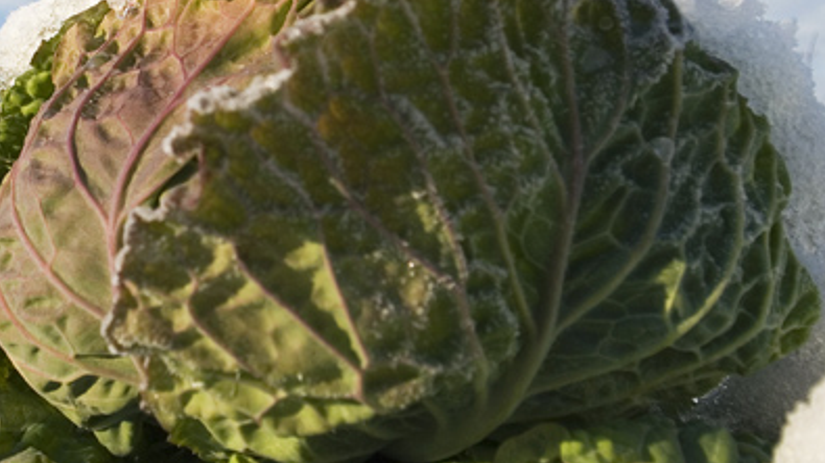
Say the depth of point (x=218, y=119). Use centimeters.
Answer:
About 30 centimeters.
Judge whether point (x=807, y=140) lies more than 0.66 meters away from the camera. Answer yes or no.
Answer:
No
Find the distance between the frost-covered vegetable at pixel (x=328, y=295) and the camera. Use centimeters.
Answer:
The camera is 31 centimeters from the frost-covered vegetable at pixel (x=328, y=295).
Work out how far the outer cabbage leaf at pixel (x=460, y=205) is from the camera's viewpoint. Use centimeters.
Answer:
Close to 31 centimeters.
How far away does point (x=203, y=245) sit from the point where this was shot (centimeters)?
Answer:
31 centimeters.
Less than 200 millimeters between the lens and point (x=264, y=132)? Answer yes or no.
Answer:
No
